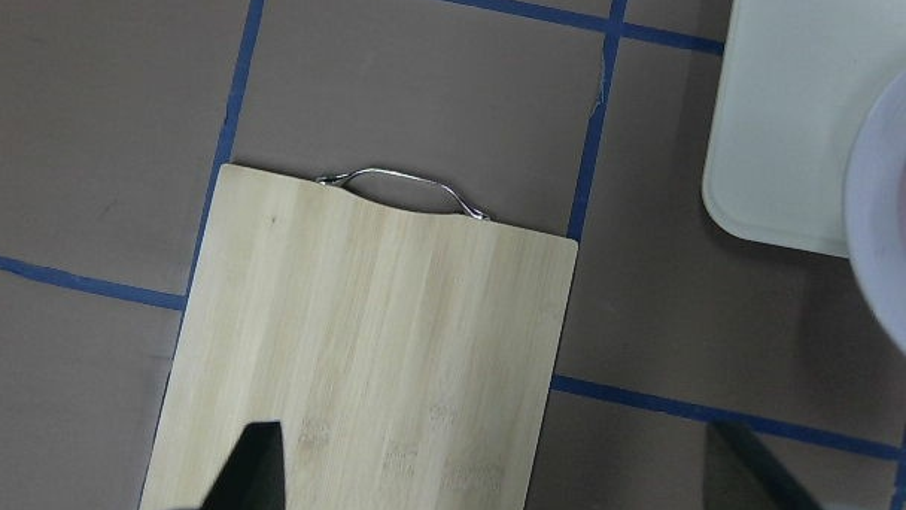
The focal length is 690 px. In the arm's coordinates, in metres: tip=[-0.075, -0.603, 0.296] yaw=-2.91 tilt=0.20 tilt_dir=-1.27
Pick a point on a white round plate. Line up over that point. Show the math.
White round plate: at (873, 191)
Going straight down, the gripper lands at: (463, 319)
Gap right in the picture: about 0.239 m
Gap up in the picture: about 0.075 m
Picture right, in the arm's axes = (cos(yaw), sin(yaw)) = (cos(-2.91), sin(-2.91)) = (-0.973, -0.230)
Picture up, in the arm's axes = (-sin(yaw), cos(yaw)) = (0.230, -0.973)
Move = gap right * picture right + gap up * picture up = 0.239 * (-0.973, -0.230) + 0.075 * (0.230, -0.973) = (-0.215, -0.128) m
Goal = tip + move = (-0.075, -0.603) + (-0.215, -0.128) = (-0.290, -0.731) m
Length of the move = sqrt((-0.215)^2 + (-0.128)^2) = 0.250 m
Lined up to begin with (within 0.02 m)? 0.250 >= 0.02, so no
